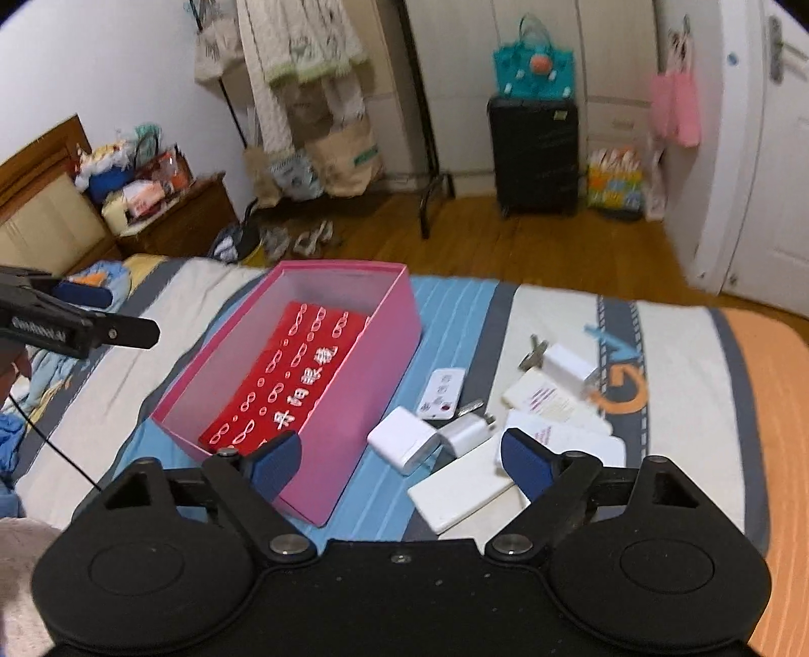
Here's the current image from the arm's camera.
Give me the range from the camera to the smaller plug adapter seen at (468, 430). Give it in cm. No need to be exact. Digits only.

34

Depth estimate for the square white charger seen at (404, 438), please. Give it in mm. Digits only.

356

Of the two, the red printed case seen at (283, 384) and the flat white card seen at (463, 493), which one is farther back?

red printed case

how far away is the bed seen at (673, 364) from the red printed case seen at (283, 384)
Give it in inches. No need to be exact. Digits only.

19

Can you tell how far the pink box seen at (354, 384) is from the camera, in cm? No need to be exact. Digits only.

35

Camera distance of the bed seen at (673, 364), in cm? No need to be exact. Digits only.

37

